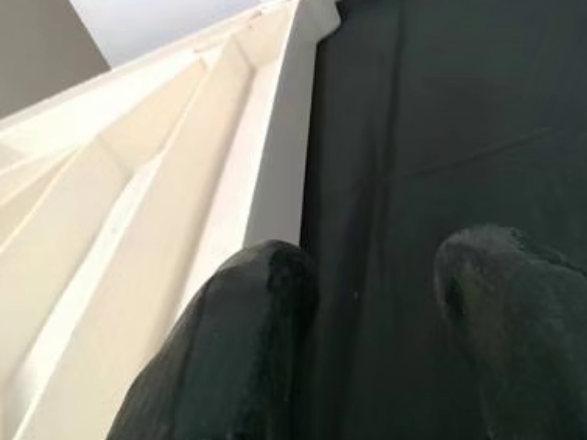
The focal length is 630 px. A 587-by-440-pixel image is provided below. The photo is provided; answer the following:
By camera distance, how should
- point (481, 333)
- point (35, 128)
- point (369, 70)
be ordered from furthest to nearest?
point (35, 128) → point (369, 70) → point (481, 333)

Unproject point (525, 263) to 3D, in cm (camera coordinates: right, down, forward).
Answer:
(2.9, 0.5, 7.7)

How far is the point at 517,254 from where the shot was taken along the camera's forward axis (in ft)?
0.261

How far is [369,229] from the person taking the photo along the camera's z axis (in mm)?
226

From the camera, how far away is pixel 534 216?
0.194 m

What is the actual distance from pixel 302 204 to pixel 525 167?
0.093 metres

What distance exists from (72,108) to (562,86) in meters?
0.359

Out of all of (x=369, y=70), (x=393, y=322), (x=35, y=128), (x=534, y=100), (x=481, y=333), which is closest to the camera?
(x=481, y=333)

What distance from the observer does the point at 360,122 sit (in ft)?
1.012

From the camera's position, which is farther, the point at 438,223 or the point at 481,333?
the point at 438,223

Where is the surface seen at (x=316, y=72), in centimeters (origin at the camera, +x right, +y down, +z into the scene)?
(1.6, -9.7, 40.6)

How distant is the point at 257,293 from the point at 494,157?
0.176m

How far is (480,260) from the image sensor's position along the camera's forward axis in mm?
84

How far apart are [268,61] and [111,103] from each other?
125 millimetres

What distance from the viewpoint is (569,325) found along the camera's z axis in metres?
0.065

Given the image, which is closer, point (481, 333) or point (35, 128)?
point (481, 333)

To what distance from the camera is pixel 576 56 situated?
10.55 inches

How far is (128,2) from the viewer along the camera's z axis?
51.0 cm

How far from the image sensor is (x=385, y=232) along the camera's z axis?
0.726 feet

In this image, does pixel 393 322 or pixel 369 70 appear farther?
pixel 369 70

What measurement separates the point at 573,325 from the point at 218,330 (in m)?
0.038

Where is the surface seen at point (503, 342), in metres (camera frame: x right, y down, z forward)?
(0.025, 0.015, 0.074)

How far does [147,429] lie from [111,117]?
1.386 ft
